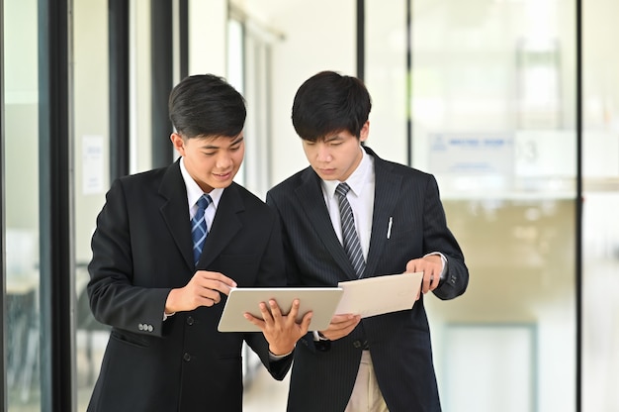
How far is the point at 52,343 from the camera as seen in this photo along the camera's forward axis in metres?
3.62

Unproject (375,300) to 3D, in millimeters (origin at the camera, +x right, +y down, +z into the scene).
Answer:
(167, 240, 2312)

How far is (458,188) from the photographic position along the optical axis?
471 centimetres

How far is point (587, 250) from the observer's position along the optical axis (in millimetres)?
4715

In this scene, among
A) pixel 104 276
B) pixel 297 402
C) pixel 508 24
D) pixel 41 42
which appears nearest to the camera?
pixel 104 276

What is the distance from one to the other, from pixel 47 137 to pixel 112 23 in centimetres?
102

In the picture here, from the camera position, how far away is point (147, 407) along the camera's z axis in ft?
7.02

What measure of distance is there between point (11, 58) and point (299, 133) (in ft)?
4.08

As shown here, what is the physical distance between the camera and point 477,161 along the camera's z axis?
4.70m

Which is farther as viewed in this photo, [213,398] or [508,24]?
[508,24]

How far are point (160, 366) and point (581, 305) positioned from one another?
3.13 m

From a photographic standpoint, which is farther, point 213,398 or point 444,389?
point 444,389

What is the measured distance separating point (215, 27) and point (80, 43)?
1.22 m

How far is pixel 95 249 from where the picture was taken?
7.14 ft

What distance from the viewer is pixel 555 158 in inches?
185

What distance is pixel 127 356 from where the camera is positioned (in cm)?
217

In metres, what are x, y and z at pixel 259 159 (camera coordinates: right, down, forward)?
(-0.27, -0.25, 4.99)

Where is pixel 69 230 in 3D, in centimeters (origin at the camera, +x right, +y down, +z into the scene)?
(-96, 10, 363)

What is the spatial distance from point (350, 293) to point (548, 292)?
2756 millimetres

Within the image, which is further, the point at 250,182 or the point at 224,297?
the point at 250,182

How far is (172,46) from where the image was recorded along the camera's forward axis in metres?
4.97

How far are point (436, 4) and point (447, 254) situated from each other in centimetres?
245

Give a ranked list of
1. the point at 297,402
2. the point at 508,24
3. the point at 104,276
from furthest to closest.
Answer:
the point at 508,24, the point at 297,402, the point at 104,276
